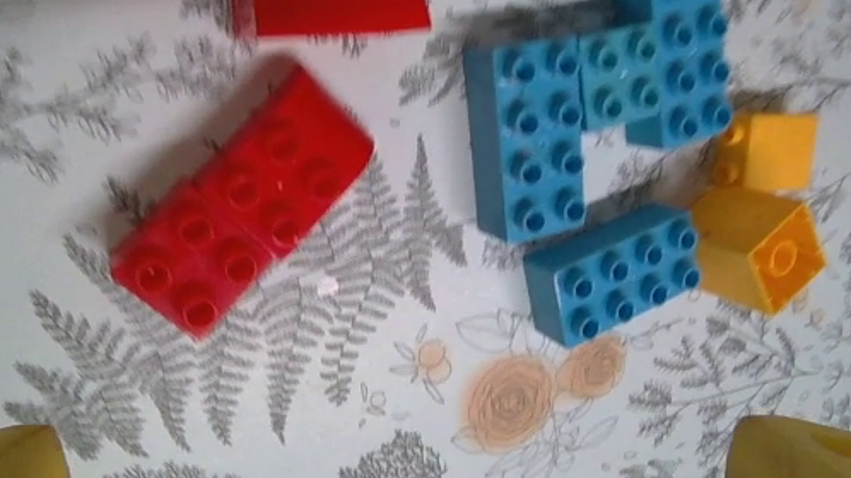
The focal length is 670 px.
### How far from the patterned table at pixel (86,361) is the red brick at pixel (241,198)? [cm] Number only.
6.9

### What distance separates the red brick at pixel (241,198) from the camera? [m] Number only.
0.179

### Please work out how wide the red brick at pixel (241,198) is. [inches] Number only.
1.8

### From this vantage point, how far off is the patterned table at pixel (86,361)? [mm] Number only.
193

